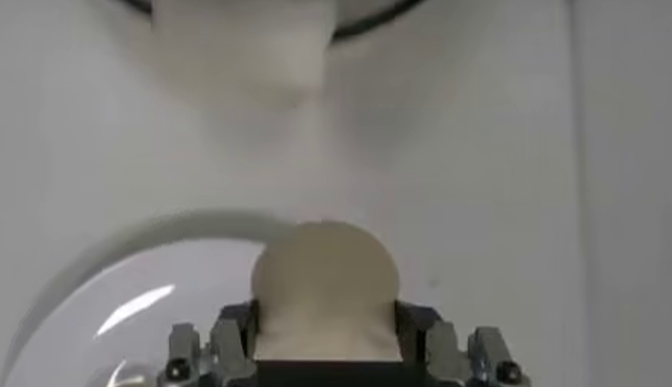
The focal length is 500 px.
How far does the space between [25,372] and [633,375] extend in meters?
0.48

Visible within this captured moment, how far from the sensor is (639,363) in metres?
0.41

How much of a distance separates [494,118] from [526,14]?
0.12m

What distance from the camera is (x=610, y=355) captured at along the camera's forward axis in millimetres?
438

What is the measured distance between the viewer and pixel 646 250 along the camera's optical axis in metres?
0.41

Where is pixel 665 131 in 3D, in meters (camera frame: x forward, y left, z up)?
(0.393, -0.248, 0.047)

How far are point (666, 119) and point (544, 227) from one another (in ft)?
0.47

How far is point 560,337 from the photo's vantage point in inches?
18.88

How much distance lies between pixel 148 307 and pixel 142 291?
13 mm

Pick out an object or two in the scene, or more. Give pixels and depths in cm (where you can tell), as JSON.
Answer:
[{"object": "plate", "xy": [137, 308], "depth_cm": 39.4}, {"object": "held baozi", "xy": [323, 290]}]

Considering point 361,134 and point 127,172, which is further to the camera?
point 361,134

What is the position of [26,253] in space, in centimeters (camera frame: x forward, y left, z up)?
(39.0, 25.4, -4.9)

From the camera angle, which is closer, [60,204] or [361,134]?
[60,204]

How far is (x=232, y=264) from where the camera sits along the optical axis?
1.361ft

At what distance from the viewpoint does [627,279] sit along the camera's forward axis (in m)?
0.42

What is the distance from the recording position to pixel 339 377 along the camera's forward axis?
0.512ft

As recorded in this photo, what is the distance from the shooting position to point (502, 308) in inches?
18.57

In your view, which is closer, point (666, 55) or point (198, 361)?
point (198, 361)
